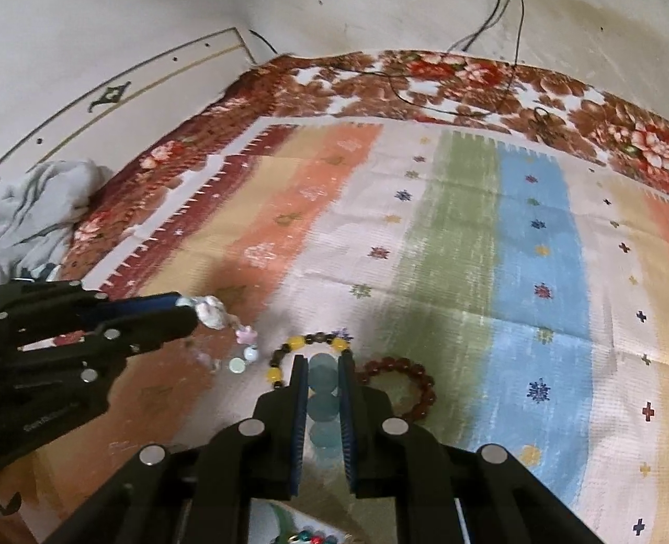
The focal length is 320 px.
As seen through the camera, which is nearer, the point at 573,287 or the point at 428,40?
the point at 573,287

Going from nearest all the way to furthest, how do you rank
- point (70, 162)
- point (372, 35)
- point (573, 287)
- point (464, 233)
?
point (573, 287) < point (464, 233) < point (70, 162) < point (372, 35)

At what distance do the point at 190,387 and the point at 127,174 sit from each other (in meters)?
0.61

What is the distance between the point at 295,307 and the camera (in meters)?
0.32

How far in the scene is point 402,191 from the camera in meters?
0.43

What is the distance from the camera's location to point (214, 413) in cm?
24.5

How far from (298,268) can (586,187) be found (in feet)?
1.60

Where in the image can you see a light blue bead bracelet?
[325,406]

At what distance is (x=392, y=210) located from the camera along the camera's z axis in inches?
15.98

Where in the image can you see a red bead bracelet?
(408, 379)

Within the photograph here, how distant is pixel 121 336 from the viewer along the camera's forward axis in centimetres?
11.7

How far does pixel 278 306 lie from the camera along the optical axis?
1.060 ft

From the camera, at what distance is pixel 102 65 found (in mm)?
575

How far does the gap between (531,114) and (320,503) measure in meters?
0.82

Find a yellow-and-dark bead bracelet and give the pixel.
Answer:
(296, 345)

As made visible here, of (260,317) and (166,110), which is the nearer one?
(260,317)

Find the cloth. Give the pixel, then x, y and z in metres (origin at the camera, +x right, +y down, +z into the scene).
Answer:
(482, 264), at (0.162, -0.009, 0.327)

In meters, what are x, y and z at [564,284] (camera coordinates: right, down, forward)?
(0.257, 0.010, 0.291)

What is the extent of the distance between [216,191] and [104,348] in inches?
17.60

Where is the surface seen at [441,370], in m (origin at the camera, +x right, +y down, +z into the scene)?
(0.093, 0.084, 0.255)

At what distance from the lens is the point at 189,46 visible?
783 millimetres
